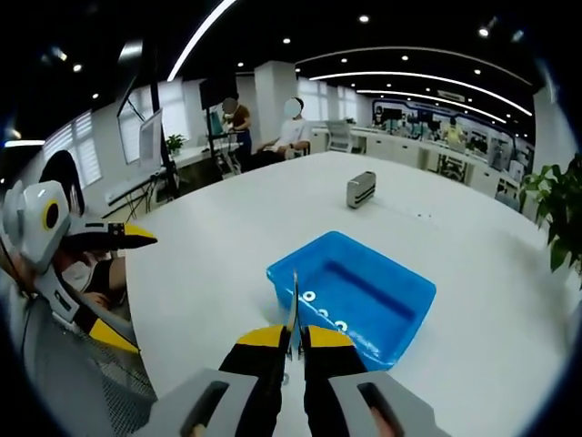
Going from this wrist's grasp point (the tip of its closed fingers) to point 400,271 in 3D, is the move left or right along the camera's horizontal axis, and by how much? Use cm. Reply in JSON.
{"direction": "right", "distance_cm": 12.4}

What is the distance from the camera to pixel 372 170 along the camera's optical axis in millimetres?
721

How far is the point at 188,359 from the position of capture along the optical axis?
0.537ft

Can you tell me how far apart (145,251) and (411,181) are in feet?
2.834

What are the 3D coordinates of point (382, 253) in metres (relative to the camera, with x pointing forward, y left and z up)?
(0.305, -0.153, -0.037)

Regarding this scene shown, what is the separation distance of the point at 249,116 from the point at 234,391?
2.696 meters

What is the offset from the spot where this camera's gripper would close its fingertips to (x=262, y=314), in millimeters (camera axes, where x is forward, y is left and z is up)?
(98, 43, -42)

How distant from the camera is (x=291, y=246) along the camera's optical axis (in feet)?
1.111

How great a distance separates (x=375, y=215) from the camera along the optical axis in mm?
414

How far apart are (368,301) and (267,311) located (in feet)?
0.427

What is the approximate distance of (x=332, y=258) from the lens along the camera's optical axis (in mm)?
283

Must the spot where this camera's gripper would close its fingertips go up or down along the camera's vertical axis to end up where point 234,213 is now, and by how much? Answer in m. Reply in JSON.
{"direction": "up", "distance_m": 0.108}

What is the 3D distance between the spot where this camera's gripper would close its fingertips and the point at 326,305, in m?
0.113

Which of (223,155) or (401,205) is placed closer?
(401,205)

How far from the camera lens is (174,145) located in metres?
2.313

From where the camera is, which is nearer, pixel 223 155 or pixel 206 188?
pixel 206 188

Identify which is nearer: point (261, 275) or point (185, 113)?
point (261, 275)

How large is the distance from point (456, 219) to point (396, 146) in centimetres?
218.6

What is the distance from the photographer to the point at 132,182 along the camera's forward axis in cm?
53.8

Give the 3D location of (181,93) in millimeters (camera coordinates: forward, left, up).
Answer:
(2814, 2423, 2997)

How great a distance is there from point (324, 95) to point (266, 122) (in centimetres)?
268.3

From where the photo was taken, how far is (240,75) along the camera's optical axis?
3.354 m

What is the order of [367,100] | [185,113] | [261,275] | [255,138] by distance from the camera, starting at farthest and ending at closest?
[367,100] > [255,138] > [185,113] > [261,275]

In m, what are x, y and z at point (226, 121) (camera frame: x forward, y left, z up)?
(2.028, 0.836, 1.386)

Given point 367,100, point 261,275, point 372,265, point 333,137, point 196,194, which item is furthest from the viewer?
point 367,100

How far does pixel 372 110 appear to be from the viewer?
557.1 centimetres

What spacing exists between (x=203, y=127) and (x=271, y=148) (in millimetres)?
2709
